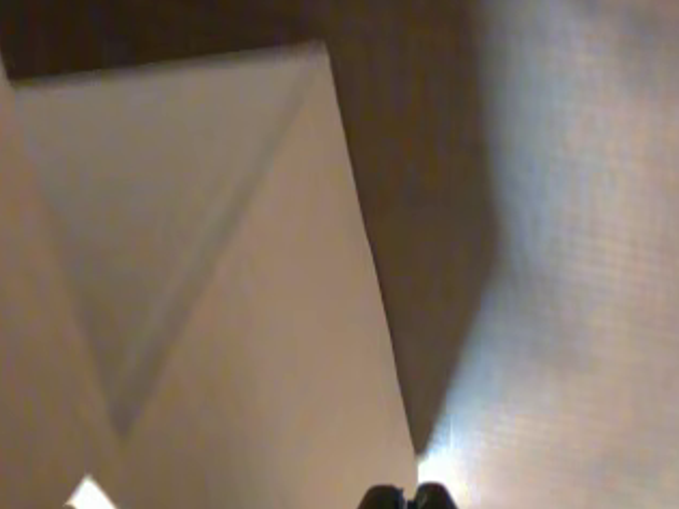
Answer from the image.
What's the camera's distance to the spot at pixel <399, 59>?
13.7 cm
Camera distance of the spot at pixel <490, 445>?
20.1 cm
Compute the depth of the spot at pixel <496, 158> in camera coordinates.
14.5 cm
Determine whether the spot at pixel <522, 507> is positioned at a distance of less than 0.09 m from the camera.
No
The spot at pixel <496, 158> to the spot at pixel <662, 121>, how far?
3.3 cm
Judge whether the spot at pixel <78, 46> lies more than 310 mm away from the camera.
No
